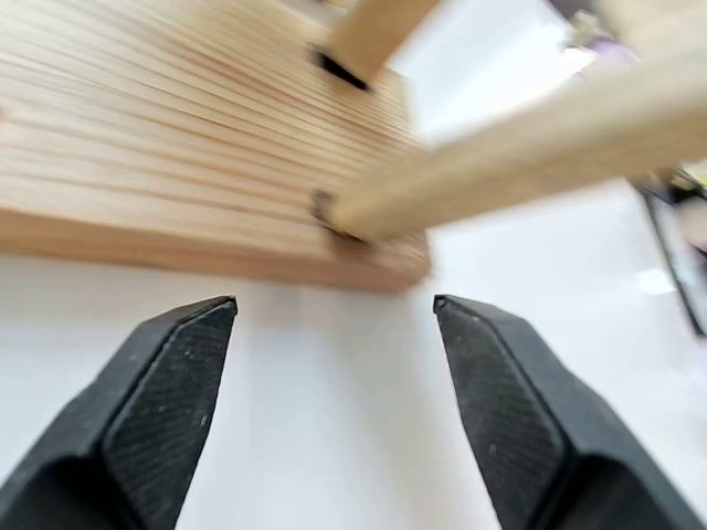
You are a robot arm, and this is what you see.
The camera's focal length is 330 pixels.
Prompt: depth of the leg at x=497, y=144
Tell me briefly. Don't guess: give "N/A" if it isn't shown.
Response: 8.5 cm or so.

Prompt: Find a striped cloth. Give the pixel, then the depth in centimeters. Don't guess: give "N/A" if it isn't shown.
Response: N/A

